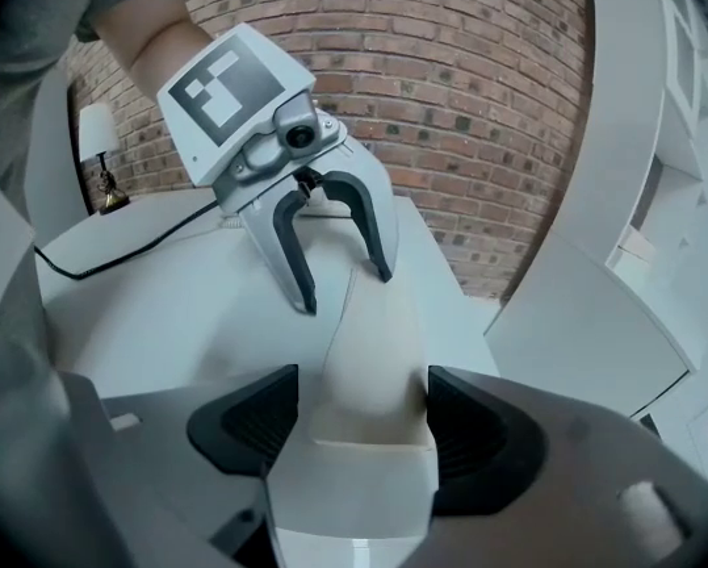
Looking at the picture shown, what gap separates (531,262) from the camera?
2.161 ft

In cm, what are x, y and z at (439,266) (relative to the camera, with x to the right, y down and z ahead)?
(11.5, -2.3, 25.2)

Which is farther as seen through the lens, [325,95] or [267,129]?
[325,95]

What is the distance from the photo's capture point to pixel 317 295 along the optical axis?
0.201 m

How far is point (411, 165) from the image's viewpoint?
0.494 m

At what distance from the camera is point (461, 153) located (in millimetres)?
453

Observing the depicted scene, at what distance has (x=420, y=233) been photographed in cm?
32.7

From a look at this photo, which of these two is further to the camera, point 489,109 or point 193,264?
point 489,109

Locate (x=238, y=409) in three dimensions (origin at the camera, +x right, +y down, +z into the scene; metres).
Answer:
(-0.039, 0.042, 0.056)

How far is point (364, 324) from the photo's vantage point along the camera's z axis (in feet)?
0.531

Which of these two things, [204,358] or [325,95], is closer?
[204,358]

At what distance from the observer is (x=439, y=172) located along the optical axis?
49.9 centimetres

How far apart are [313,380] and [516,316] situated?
2.851 feet

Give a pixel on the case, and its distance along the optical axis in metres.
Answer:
[368,372], 0.128 metres

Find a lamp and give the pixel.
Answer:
[97, 150]

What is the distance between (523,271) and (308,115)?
3.176 ft

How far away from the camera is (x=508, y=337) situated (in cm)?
69.3

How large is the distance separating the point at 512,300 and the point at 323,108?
96.3cm

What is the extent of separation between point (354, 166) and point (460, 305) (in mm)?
176
